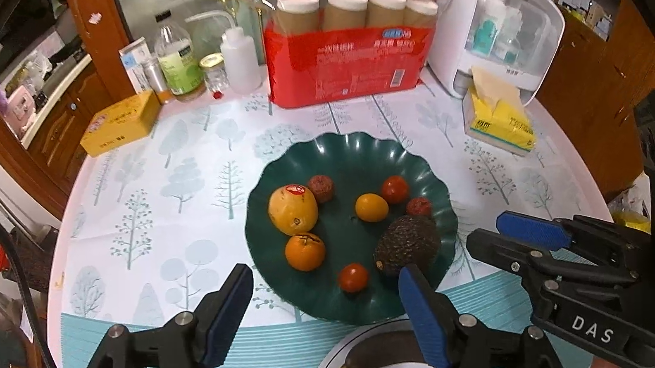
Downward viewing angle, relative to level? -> Approx. 55°
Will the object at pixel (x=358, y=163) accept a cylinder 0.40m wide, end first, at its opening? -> No
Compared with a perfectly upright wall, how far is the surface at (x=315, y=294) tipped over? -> Approx. 62°
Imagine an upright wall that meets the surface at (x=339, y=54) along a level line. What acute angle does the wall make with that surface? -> Approx. 7°
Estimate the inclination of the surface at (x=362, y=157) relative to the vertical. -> Approx. 69°
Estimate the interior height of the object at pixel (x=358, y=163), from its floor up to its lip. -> Approx. 0.02m
